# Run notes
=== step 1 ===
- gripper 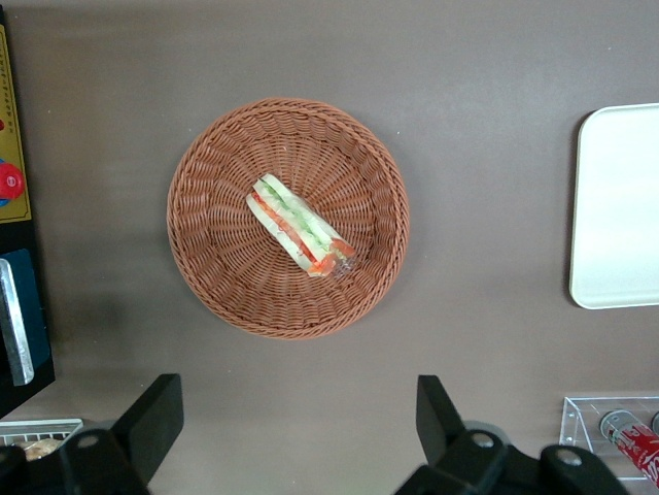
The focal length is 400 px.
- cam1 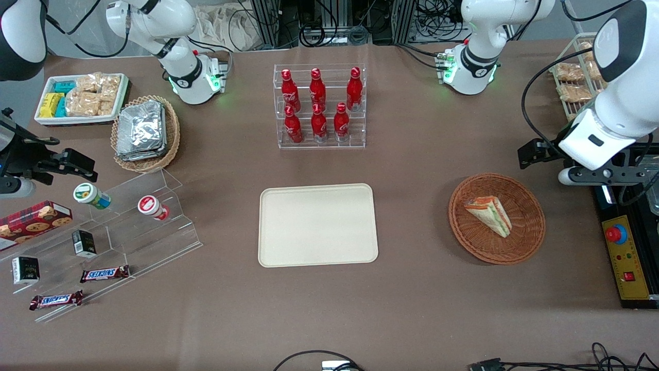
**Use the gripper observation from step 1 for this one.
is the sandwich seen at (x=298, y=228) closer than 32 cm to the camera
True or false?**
False

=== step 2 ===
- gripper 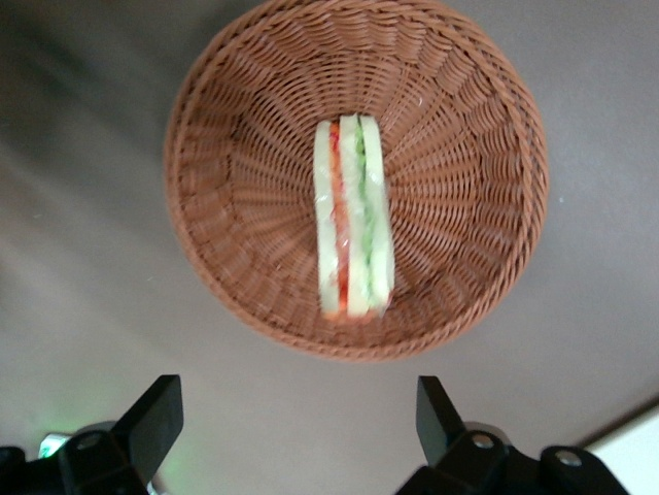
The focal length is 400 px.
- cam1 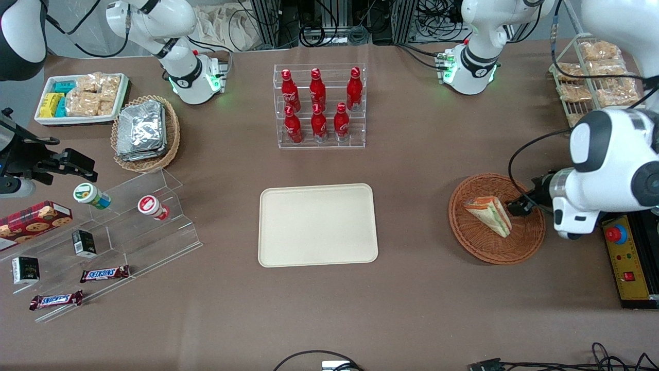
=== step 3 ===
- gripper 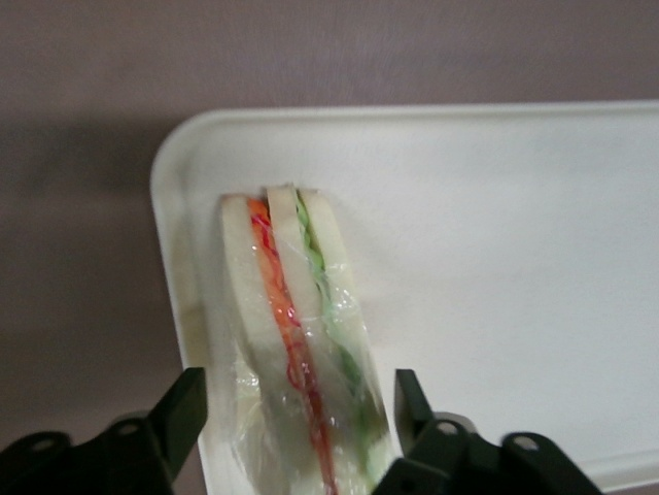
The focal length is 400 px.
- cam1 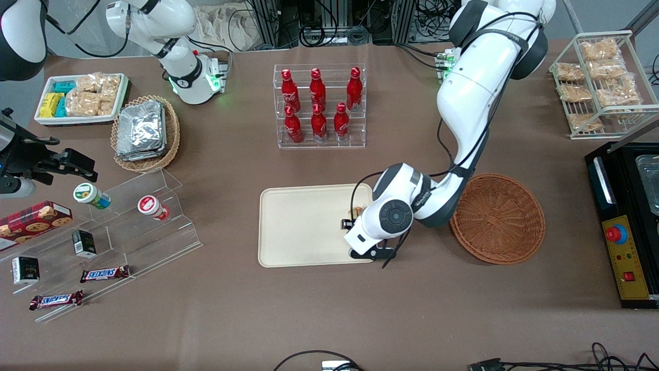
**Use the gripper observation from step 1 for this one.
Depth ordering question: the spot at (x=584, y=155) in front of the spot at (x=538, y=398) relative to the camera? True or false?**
True

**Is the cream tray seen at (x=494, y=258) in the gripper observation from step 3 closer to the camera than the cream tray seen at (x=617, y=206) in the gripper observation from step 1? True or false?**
True

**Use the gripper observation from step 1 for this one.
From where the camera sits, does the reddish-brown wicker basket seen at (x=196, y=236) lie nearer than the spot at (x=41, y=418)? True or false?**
True

